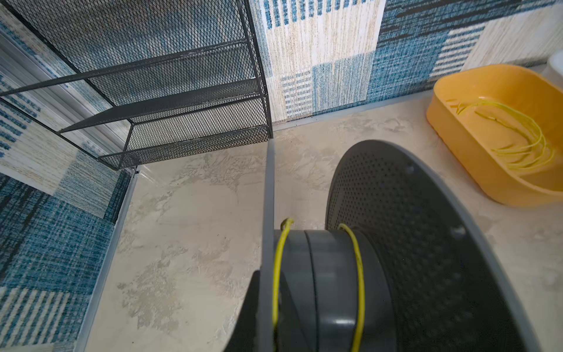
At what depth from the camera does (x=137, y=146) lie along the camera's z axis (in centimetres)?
44.5

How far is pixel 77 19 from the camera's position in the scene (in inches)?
12.25

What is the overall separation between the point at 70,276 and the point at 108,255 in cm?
6.9

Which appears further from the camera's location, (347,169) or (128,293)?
(128,293)

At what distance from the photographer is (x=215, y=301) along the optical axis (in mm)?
312

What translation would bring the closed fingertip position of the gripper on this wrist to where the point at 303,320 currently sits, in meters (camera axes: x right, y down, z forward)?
(0.017, 0.016, -0.001)

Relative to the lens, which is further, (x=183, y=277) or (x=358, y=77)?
(x=358, y=77)

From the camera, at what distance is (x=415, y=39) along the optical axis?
1.286 feet

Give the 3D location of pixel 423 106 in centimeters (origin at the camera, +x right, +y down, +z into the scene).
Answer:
(33.6, -13.1, 43.1)

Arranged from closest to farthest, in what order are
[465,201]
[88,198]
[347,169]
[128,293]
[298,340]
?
[298,340], [347,169], [465,201], [128,293], [88,198]

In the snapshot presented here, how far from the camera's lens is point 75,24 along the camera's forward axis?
0.32m

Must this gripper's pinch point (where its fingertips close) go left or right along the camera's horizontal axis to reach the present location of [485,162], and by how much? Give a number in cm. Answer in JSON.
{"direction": "right", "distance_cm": 32.2}

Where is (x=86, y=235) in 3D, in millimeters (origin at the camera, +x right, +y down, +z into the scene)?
(-390, 130, 418)

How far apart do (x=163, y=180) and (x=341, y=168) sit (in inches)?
17.17

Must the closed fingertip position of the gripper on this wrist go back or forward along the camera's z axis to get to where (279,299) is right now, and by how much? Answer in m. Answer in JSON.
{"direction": "back", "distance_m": 0.018}

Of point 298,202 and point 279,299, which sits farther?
point 298,202

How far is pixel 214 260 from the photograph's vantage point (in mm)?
346

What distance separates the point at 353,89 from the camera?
18.26 inches

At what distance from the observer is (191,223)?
1.287 ft

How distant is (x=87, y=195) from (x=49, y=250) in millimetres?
117

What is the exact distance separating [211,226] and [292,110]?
0.31 metres

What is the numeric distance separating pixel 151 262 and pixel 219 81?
0.36 m

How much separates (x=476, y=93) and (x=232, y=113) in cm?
50.6

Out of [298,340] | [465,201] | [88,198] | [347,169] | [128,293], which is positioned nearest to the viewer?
[298,340]

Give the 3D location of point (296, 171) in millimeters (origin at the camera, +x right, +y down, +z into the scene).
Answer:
(54, 3, 409)

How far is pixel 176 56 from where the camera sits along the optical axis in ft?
1.09

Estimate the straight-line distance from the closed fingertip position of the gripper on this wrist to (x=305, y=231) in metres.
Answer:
0.04
